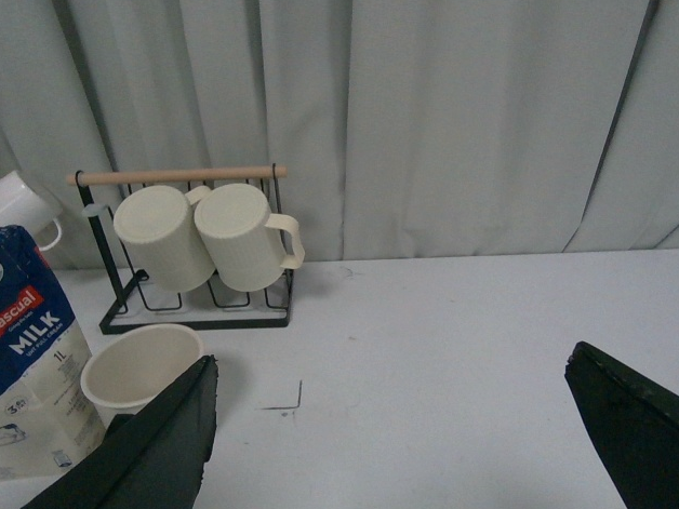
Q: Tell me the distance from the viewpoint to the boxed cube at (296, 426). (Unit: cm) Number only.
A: no boxed cube visible
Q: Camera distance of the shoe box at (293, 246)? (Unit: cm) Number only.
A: not found
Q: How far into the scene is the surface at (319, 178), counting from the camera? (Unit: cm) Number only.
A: 55.9
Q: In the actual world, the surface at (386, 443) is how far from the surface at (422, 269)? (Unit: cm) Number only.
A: 30.1
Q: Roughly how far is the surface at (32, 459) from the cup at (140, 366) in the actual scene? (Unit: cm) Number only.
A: 10.4
